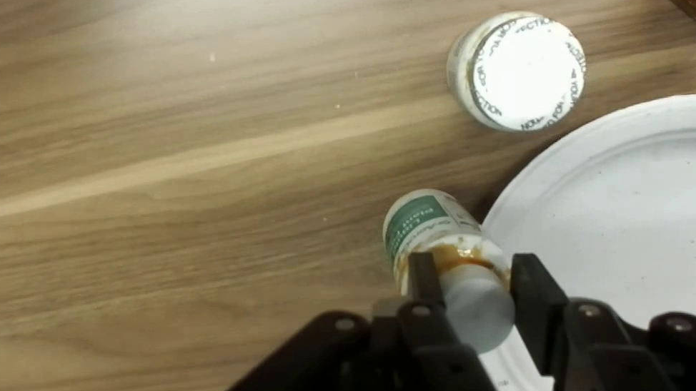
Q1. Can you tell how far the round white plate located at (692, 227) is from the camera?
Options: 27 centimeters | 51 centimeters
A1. 27 centimeters

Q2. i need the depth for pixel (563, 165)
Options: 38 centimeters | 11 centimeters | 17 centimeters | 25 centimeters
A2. 25 centimeters

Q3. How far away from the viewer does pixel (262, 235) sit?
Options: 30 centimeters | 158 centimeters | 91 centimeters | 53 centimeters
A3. 30 centimeters

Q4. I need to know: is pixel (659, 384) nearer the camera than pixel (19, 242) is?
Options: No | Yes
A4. Yes

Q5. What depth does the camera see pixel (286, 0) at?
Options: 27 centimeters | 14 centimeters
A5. 27 centimeters

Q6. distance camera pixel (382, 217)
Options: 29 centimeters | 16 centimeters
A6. 29 centimeters

